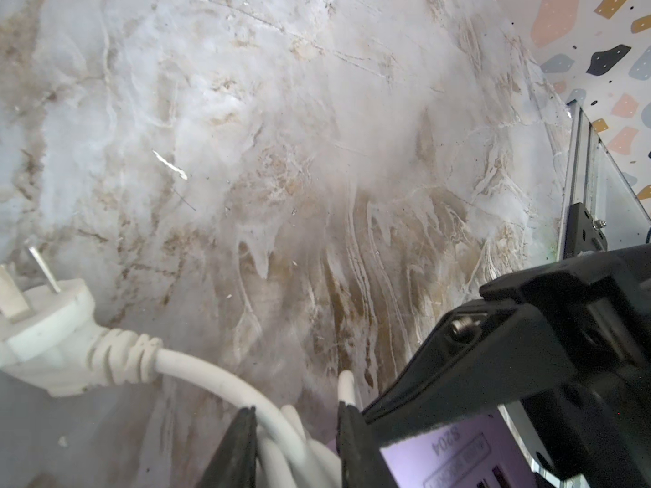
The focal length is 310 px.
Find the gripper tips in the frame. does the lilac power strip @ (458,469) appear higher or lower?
lower
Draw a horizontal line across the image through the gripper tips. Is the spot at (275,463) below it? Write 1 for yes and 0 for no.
1
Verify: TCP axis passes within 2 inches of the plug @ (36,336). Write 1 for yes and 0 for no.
0
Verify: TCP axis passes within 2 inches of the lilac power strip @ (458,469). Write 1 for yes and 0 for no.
0
